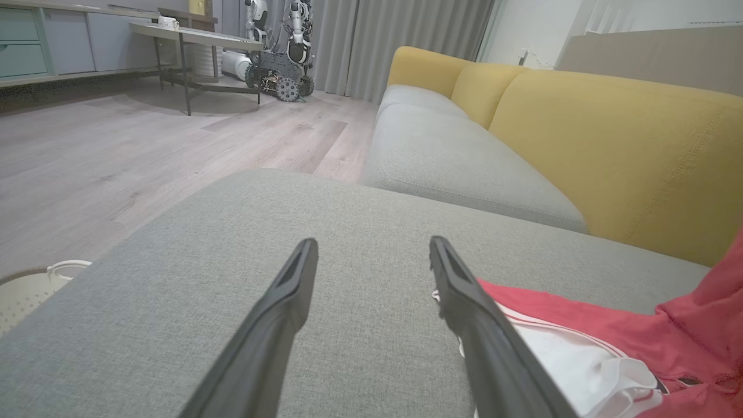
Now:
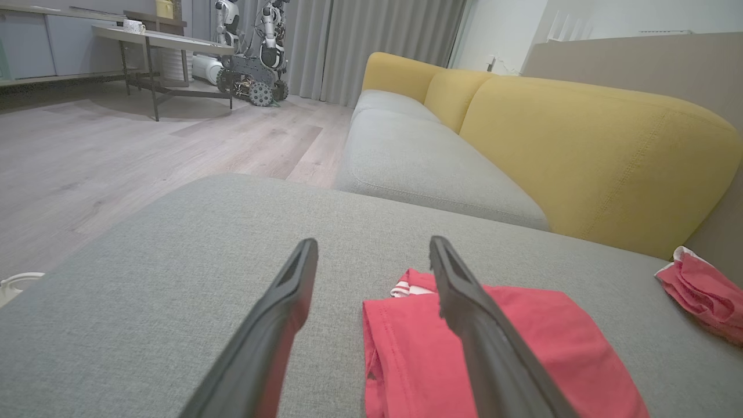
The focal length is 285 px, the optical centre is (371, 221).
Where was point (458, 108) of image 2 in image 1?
[487, 104]
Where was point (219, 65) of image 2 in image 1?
[248, 61]
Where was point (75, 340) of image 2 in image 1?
[123, 331]
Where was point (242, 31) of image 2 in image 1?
[270, 27]
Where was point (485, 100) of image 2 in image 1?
[518, 95]
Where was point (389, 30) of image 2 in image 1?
[416, 24]
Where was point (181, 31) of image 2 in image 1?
[212, 27]
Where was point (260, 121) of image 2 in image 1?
[287, 116]
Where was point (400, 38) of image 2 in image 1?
[428, 31]
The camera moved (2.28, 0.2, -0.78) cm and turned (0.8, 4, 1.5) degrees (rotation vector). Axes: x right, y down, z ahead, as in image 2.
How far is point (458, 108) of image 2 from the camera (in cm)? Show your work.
In image 1: (487, 104)
Lens distortion: small
Corrected for the turn = (487, 104) rotated by (-0.8, -4, -1.5) degrees = (461, 109)
Parallax in x = 461 - 458 = 3 px, too small to triangulate
Depth ~ 171.2 cm
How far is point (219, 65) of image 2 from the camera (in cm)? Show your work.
In image 1: (248, 61)
Lens distortion: small
Corrected for the turn = (248, 61) rotated by (-0.8, -4, -1.5) degrees = (220, 64)
Parallax in x = 220 - 219 = 1 px, too small to triangulate
Depth ~ 266.9 cm
